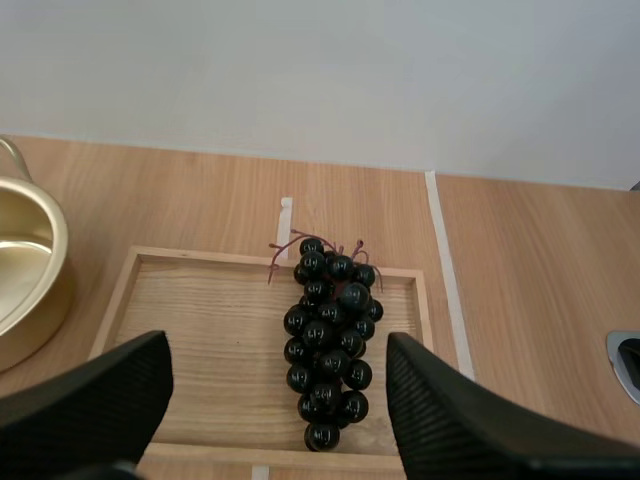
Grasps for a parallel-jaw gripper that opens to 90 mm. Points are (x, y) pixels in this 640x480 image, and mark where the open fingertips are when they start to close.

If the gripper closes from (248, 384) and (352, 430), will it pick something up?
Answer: No

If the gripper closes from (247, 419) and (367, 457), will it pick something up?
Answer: No

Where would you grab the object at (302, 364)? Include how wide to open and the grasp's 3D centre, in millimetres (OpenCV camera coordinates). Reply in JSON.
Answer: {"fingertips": [[270, 322], [383, 354]], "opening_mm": 90, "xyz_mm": [3, 72, 296]}

